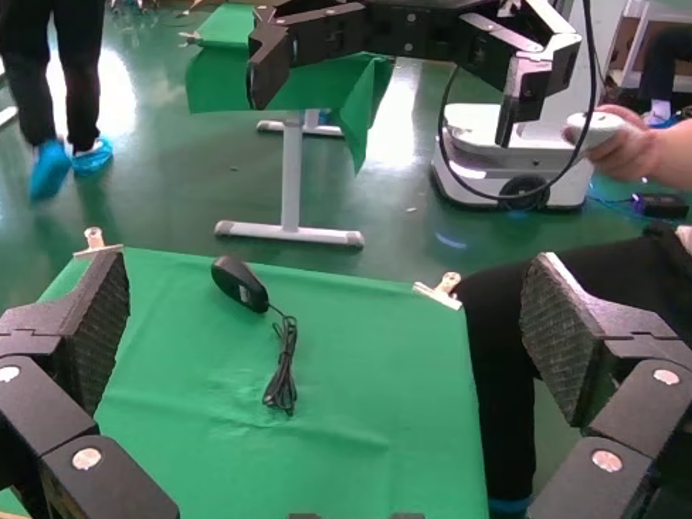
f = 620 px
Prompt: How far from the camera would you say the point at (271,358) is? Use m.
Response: It's roughly 0.76 meters from the lens.

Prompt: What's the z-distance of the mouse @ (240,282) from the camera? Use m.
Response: Estimated at 0.82 meters.

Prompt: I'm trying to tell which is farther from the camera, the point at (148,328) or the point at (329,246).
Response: That would be the point at (329,246).

